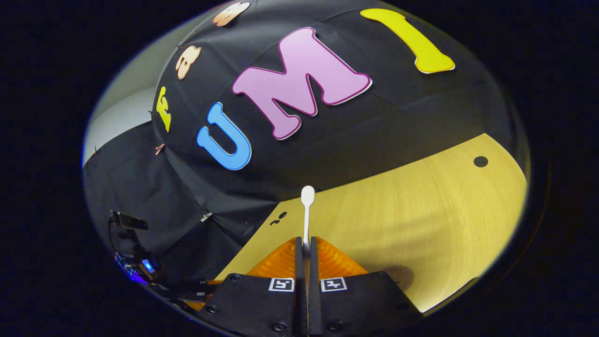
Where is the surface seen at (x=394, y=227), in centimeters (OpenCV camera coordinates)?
(21.8, 14.3, 27.8)

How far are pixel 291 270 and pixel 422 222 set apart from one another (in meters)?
0.31

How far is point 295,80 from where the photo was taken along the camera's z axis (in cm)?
34.9

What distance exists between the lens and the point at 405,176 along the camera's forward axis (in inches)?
15.24

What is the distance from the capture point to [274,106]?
426mm

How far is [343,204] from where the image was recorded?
49.4 centimetres

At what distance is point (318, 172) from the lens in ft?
1.92

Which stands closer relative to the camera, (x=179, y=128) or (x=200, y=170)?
(x=179, y=128)

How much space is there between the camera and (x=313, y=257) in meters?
0.10

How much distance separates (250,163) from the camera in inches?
25.39

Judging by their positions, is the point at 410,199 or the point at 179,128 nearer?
the point at 410,199

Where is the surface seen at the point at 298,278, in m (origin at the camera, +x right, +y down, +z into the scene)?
(-0.001, 0.075, 0.073)

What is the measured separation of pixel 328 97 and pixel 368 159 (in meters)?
0.26

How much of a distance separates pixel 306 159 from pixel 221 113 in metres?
0.40

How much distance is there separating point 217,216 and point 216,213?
0.03 metres

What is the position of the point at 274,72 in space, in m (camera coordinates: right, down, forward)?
(-0.074, -0.331, 0.342)

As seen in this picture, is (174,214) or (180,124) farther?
(174,214)

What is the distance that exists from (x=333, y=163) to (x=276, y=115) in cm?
26.9

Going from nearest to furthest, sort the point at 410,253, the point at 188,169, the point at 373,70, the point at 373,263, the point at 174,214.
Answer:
the point at 410,253 < the point at 373,263 < the point at 373,70 < the point at 174,214 < the point at 188,169

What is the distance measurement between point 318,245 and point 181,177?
3.917ft

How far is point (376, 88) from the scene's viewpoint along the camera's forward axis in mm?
300

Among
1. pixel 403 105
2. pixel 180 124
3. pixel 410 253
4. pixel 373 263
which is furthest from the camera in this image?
pixel 180 124

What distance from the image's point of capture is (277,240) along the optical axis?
1.796 feet
